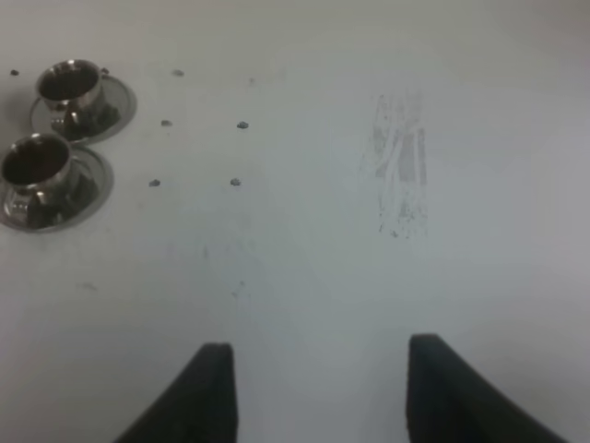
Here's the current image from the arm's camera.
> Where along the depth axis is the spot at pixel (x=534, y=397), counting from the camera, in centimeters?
11
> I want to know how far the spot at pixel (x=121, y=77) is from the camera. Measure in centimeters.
56
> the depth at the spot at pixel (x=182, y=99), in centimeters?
53
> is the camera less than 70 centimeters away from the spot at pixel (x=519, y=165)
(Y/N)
Y.
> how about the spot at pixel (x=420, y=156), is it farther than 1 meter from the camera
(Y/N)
N.
